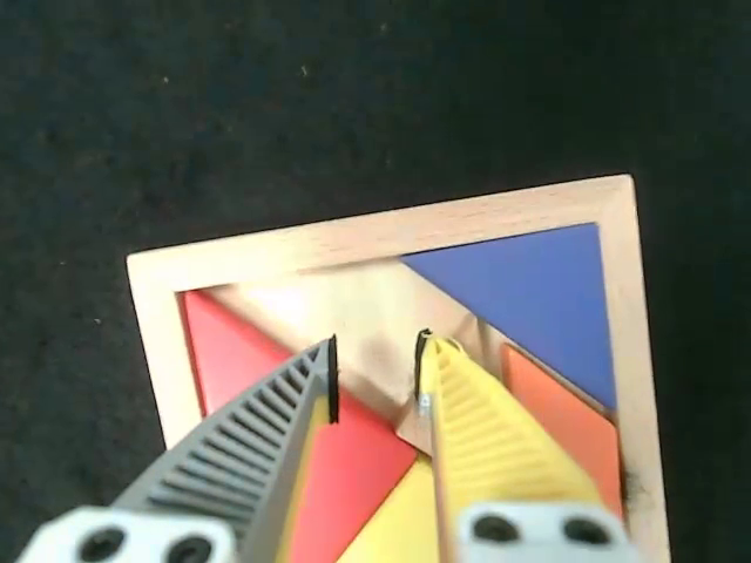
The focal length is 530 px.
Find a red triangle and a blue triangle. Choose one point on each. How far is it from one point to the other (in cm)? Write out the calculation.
Red triangle: pixel (352, 476), depth ≈ 13.7 cm
Blue triangle: pixel (527, 289), depth ≈ 13.3 cm
Gap across the image ≈ 6.5 cm
Depth gap = 13.7 - 13.3 = 0.4 cm
Distance = √(gap across the image² + depth gap²) = √(6.5² + 0.4²) = 6.5 cm
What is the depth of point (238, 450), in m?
0.090
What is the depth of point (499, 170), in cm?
13.1
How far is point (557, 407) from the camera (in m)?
0.137
